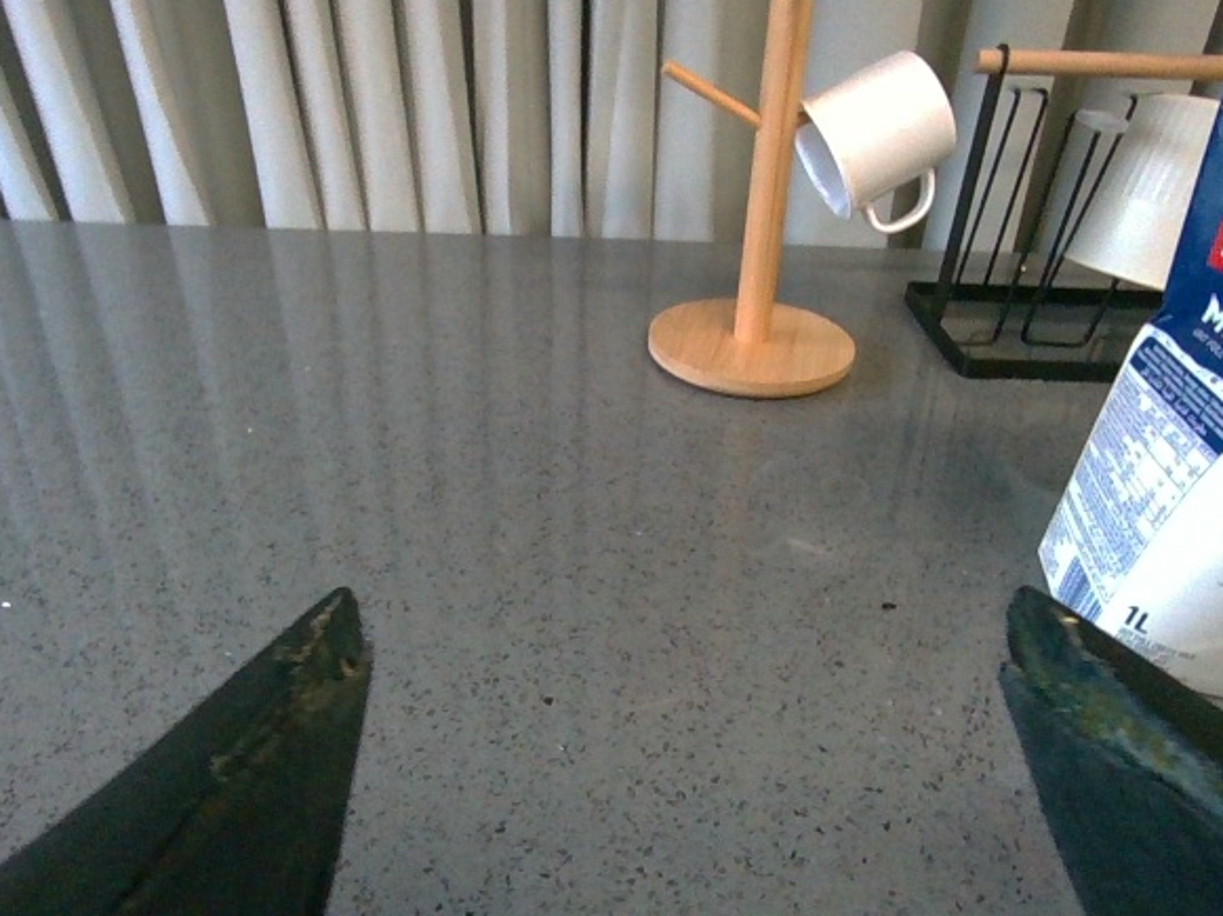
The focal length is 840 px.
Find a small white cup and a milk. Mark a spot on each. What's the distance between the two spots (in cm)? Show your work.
Small white cup: at (878, 135), depth ≈ 44.1 cm
Milk: at (1184, 434), depth ≈ 26.7 cm
Gap across the image ≈ 16.0 cm
Depth gap = 44.1 - 26.7 = 17.4 cm
Distance = sqrt(gap across the image^2 + depth gap^2) = sqrt(16.0^2 + 17.4^2) = 23.6 cm
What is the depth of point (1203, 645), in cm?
27.4
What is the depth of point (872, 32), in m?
0.639
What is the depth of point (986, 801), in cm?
25.5
